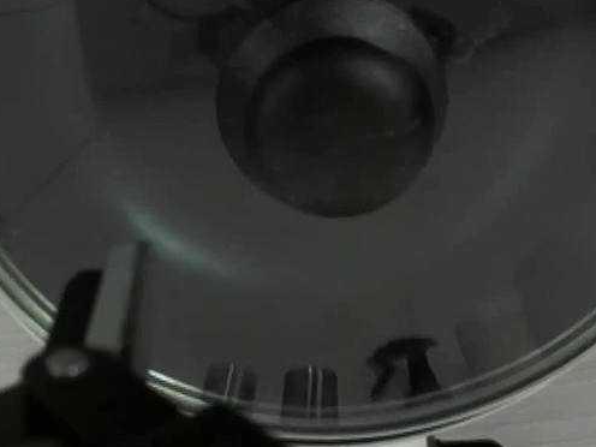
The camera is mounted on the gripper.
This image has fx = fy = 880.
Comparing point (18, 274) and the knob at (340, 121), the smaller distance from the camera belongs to the knob at (340, 121).
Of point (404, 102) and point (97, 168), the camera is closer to point (404, 102).
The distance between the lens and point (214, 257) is 386 mm.
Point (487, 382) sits 325 mm from the camera.
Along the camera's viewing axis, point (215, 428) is 97 mm out.
